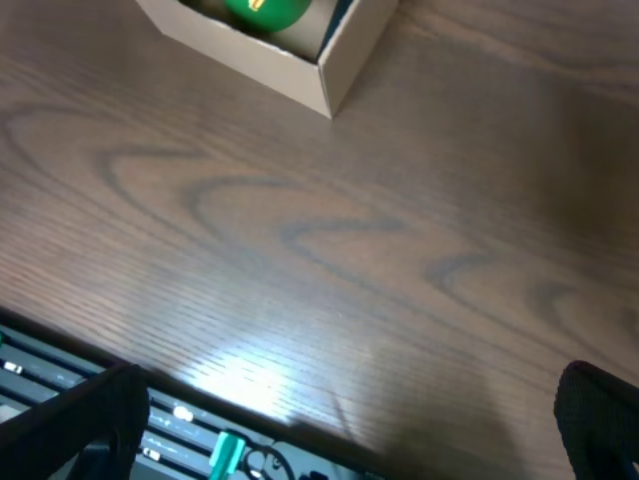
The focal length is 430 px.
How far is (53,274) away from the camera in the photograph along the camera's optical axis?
0.42 m

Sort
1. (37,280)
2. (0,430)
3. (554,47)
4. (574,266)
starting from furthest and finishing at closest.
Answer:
(37,280) → (554,47) → (574,266) → (0,430)

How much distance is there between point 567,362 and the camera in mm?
356

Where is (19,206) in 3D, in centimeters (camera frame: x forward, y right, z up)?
(42.8, -28.4, 3.2)

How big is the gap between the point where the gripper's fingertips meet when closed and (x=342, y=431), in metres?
0.31

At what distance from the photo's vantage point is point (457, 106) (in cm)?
39.2

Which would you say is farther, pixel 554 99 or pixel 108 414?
pixel 554 99

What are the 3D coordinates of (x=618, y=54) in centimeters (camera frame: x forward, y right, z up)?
(38.0, 28.0, 17.4)

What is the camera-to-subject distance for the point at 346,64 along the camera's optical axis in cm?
35.6

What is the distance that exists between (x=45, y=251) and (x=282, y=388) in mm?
257

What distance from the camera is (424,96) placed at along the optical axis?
1.301 ft

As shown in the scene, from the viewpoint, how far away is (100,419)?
0.08 metres

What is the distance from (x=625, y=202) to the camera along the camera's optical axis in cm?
36.5

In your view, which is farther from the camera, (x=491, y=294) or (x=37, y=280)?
(x=37, y=280)

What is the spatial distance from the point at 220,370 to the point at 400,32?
13.95 inches

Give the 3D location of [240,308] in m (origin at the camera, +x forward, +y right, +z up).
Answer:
(0.394, -0.070, -0.061)

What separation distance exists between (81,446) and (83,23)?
484mm

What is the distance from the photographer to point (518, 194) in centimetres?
37.7

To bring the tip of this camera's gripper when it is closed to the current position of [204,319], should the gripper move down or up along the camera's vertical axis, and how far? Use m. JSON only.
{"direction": "down", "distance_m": 0.037}

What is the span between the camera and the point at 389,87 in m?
0.40

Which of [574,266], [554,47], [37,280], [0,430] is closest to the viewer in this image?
[0,430]

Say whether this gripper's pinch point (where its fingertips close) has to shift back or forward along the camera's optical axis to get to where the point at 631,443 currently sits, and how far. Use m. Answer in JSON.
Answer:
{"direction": "back", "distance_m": 0.027}

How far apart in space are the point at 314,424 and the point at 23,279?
30.2 centimetres

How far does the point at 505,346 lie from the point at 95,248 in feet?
1.25

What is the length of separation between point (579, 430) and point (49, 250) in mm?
454

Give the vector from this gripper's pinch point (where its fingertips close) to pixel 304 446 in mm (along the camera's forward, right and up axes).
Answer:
(263, -18, -136)
